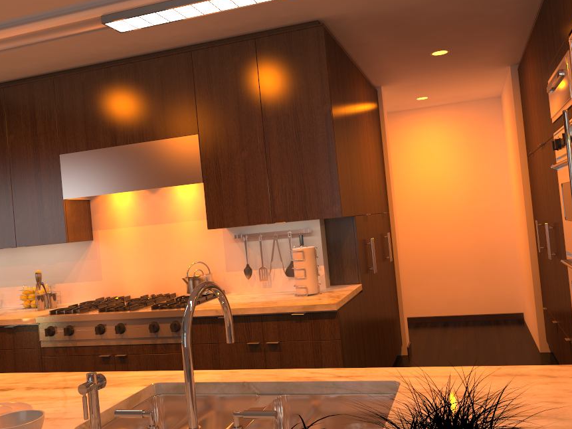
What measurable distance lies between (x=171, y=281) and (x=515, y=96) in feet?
11.4

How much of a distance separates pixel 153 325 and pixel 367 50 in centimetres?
251

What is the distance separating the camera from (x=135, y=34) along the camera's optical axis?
11.7ft

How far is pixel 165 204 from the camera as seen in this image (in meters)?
4.22

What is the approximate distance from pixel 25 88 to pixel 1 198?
0.82 metres

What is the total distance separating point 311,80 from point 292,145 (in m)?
0.41

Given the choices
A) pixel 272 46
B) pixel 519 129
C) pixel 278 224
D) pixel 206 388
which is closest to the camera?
pixel 206 388

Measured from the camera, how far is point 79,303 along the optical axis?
4.41 m

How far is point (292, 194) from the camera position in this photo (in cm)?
363

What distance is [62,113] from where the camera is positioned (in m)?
4.11

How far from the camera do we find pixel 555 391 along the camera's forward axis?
55.6 inches

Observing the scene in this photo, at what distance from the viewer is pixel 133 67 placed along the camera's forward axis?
3941 millimetres

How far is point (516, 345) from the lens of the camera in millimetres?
5626

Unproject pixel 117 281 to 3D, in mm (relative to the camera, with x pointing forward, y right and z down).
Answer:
(4354, -1243, 493)

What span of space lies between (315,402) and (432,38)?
327cm

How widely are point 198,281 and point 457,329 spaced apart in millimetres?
3757

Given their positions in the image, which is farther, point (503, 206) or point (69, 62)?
point (503, 206)

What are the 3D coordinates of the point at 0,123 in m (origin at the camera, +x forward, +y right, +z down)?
(4.27, -2.08, -0.66)

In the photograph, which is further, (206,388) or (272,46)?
(272,46)

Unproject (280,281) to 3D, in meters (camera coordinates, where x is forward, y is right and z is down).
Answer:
(3.98, -0.04, 0.45)

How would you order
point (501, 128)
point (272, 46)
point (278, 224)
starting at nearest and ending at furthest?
1. point (272, 46)
2. point (278, 224)
3. point (501, 128)

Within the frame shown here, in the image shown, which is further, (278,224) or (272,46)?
(278,224)

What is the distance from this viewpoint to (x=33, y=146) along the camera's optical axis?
13.8ft
